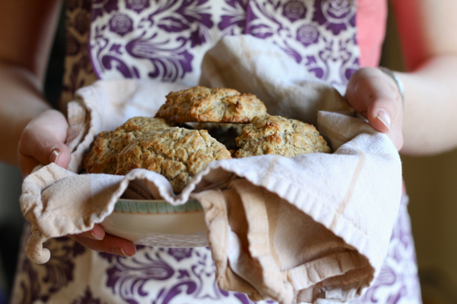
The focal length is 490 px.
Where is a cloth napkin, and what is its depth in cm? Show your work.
Position in the image: (249, 194)
Edges: (29, 175), (397, 208)
Size in the image = √((397 - 29)² + (208 - 175)²) = 369 px
Actual size ≈ 27.2 cm
Distance from the camera = focal length · actual size / size in the image = 490 · 27.2 / 369 = 36.1 cm
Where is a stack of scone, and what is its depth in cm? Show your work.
Position in the image: (193, 139)
Edges: (90, 150), (312, 126)
Size in the image = √((312 - 90)² + (150 - 126)²) = 223 px
Actual size ≈ 19.8 cm
Distance from the camera = focal length · actual size / size in the image = 490 · 19.8 / 223 = 43.5 cm
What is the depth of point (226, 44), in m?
0.546
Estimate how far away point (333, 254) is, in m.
0.367
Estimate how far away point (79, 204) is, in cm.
35.5
